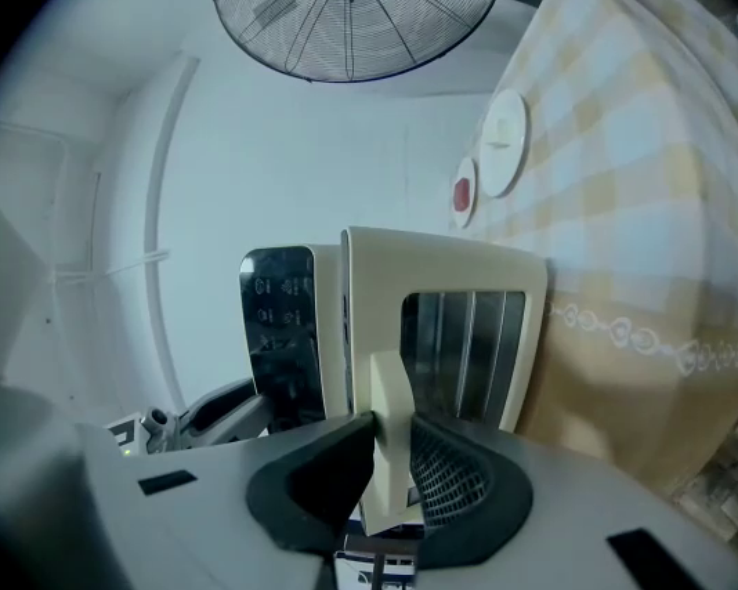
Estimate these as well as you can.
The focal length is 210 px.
The spot at column 500, row 370 has a depth from the camera of 0.137 m.
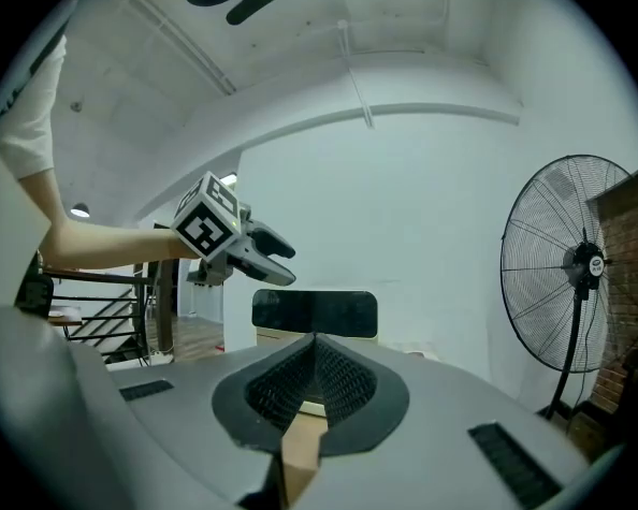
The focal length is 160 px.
The spot at column 363, row 129 has a depth from the camera of 0.853 m.
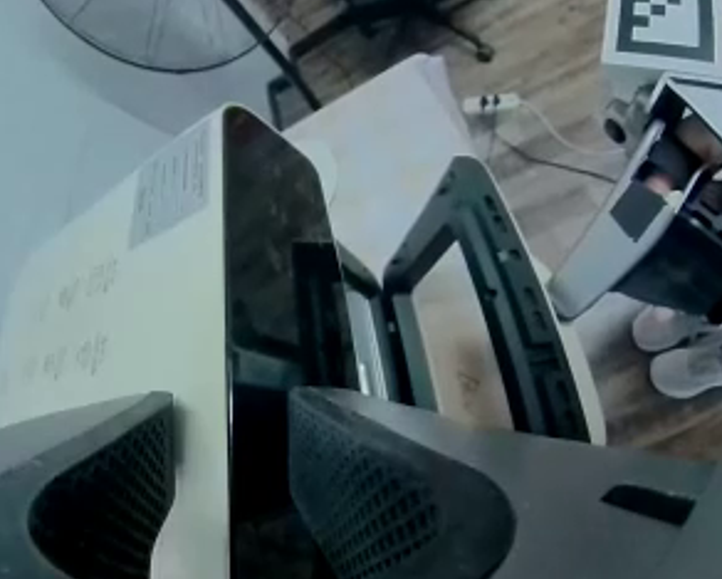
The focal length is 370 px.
The spot at column 560, row 97 has a depth from the camera of 1.110 m.
